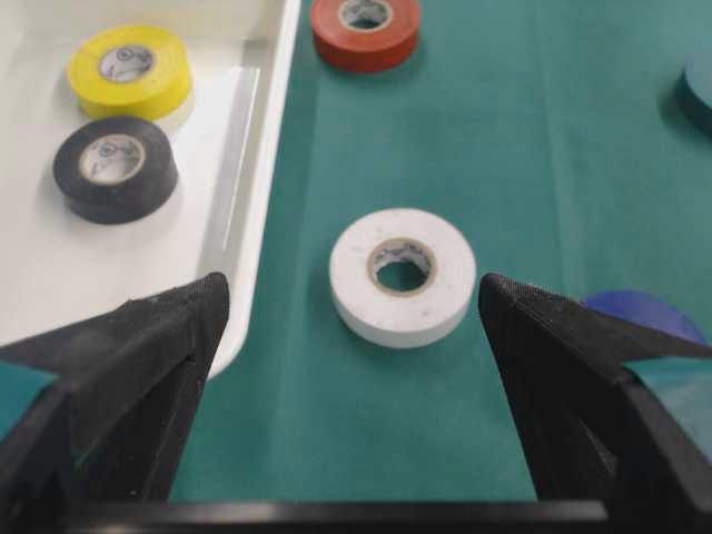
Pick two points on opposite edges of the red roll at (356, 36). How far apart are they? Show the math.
True size ≈ 7.0 cm
Opposite edges: (314, 36), (418, 36)
Apparent size = 418 − 314 = 104 px
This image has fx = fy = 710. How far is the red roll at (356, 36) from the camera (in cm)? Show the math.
Depth = focal length × true size ÷ apparent size = 710 × 7.0 ÷ 104 = 47.8 cm
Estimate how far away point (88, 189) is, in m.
0.399
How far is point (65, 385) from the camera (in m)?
0.094
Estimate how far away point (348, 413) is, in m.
0.350
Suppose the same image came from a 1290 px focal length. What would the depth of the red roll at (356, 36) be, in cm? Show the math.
Depth = focal length × true size ÷ apparent size = 1290 × 7.0 ÷ 104 = 86.8 cm
